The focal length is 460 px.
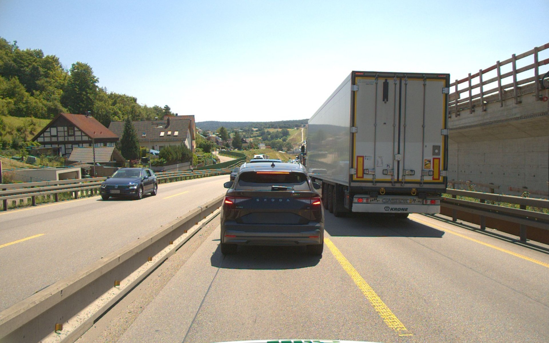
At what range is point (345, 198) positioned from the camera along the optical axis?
14.3 metres

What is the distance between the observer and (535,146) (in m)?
17.8

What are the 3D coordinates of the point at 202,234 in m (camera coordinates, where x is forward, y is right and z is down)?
(10.63, -1.77, 1.45)

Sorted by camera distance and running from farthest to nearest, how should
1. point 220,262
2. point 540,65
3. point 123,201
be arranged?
point 123,201, point 540,65, point 220,262

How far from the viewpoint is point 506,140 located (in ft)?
65.7

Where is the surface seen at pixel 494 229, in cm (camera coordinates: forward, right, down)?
(1238, 578, 154)

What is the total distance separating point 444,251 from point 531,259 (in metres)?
1.45

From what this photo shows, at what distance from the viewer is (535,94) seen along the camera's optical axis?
52.2 ft

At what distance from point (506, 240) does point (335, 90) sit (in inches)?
272

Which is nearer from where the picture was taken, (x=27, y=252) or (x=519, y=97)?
(x=27, y=252)

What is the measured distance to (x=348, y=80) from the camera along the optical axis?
12.8 metres

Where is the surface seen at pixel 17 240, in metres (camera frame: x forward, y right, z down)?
(9.97, -5.65, 1.48)

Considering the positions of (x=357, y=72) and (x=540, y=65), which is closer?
(x=357, y=72)

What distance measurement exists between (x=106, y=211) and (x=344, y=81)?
9350 mm

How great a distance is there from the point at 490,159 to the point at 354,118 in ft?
41.7

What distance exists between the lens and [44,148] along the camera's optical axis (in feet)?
249

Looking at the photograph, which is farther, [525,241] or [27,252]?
[525,241]

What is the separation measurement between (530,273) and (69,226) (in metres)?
10.7

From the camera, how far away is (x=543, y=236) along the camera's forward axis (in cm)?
1121

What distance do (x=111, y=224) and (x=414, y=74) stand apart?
8.94 metres

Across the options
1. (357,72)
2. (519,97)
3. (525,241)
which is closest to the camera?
(525,241)

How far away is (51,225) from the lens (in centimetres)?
1256

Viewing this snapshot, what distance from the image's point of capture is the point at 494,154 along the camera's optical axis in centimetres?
2117
